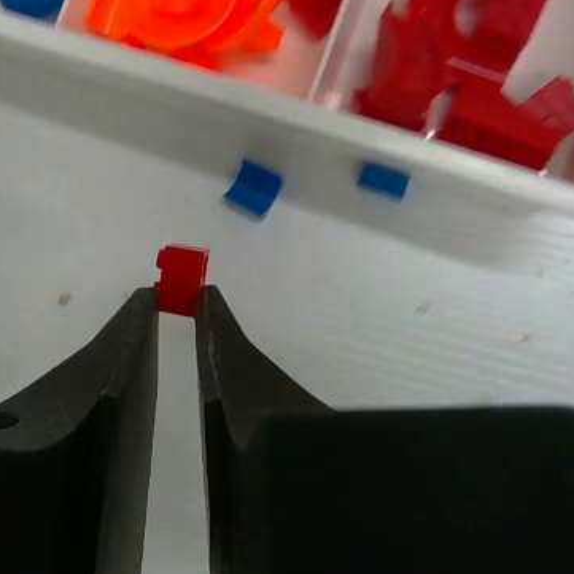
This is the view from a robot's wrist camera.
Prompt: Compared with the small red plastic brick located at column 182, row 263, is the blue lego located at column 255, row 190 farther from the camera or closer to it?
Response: farther

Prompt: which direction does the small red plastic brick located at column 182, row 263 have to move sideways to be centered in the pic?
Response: right

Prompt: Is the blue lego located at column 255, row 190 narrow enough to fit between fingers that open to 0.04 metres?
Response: yes

